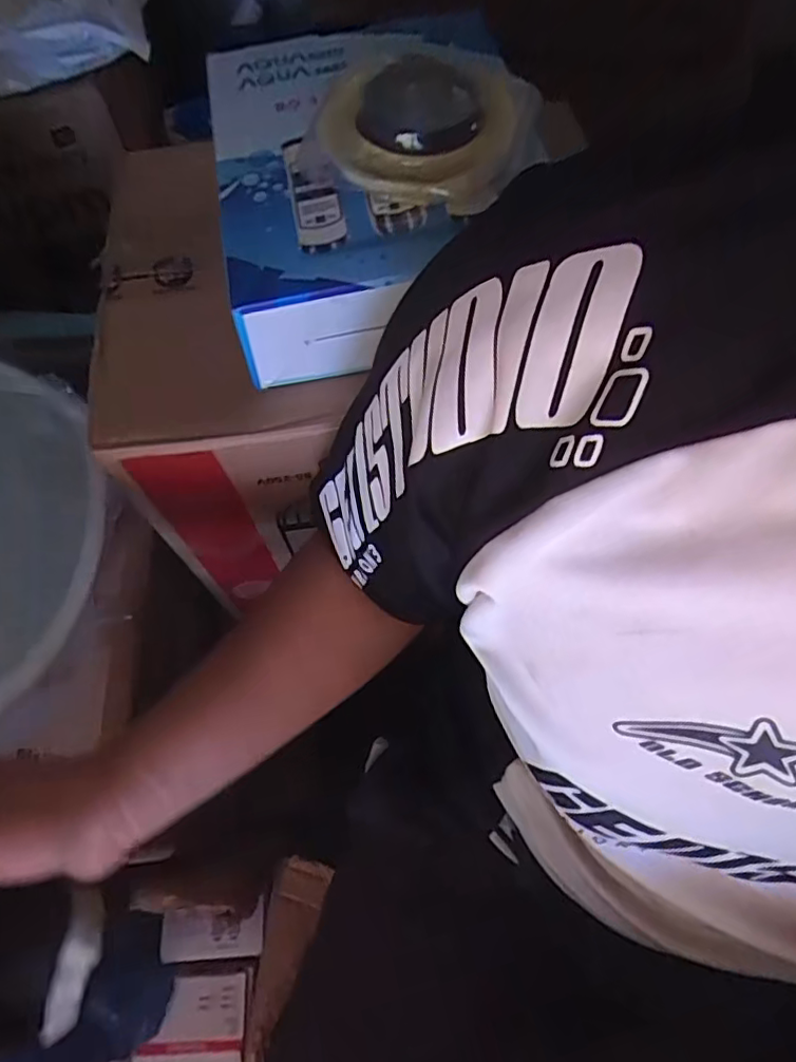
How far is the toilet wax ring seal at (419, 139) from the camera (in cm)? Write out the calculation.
Opposite edges: (305, 135), (534, 135)
Real size ≈ 14.7 cm
Apparent size = 534 - 305 = 229 px
Focal length ≈ 620 px
Depth = focal length * real size / apparent size = 620 * 14.7 / 229 = 39.8 cm
